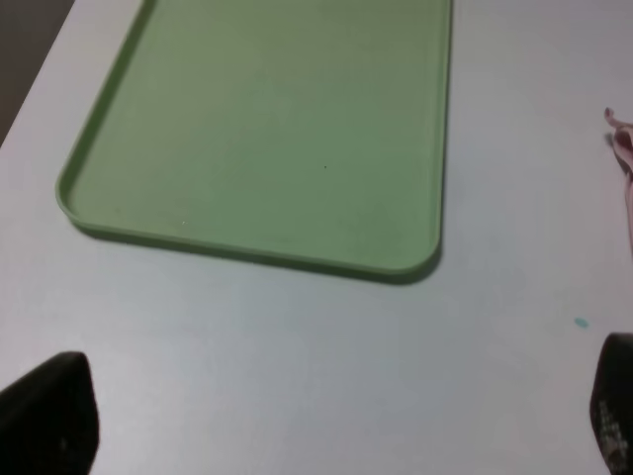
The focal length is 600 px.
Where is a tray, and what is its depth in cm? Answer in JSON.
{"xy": [269, 131], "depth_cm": 44.6}
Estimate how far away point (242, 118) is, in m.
0.451
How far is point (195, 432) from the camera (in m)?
0.329
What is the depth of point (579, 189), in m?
0.436
